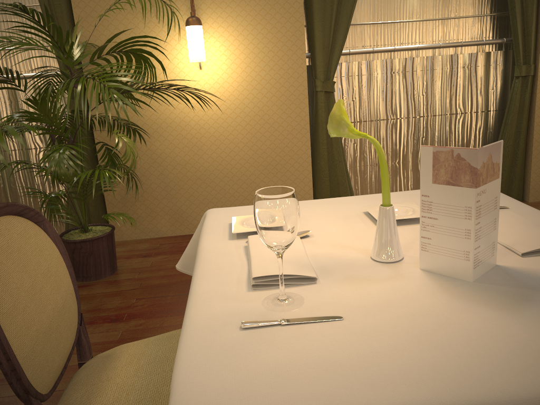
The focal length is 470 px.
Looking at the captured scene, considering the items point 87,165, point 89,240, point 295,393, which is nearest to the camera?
point 295,393

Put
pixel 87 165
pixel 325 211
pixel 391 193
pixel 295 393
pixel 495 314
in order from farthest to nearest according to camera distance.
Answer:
1. pixel 87 165
2. pixel 391 193
3. pixel 325 211
4. pixel 495 314
5. pixel 295 393

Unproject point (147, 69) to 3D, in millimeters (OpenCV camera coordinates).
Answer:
(-763, -825, 2910)

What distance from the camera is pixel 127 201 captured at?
3.69 meters

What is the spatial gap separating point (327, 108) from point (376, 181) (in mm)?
789

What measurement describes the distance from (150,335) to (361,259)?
154 cm

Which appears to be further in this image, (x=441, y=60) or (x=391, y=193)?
(x=441, y=60)

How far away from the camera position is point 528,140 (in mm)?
3897

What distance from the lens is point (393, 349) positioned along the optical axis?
75 cm

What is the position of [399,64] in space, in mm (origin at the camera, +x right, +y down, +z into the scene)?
(1050, -1118, 3778)

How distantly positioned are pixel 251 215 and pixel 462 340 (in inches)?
31.6

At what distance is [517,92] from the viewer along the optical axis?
375cm

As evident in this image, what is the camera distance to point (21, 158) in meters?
3.73

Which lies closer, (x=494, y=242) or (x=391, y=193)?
(x=494, y=242)

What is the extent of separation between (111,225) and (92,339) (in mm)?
1016

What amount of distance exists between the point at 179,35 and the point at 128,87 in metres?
1.27

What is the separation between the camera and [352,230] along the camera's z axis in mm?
1312

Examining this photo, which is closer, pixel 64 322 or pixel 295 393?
pixel 295 393

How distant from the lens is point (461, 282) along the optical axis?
37.5 inches

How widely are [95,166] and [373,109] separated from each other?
227 centimetres

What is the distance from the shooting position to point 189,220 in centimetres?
378

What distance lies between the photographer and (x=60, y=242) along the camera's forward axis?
1279mm

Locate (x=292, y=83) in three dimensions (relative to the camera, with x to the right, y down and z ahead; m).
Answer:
(0.17, -0.91, 3.57)
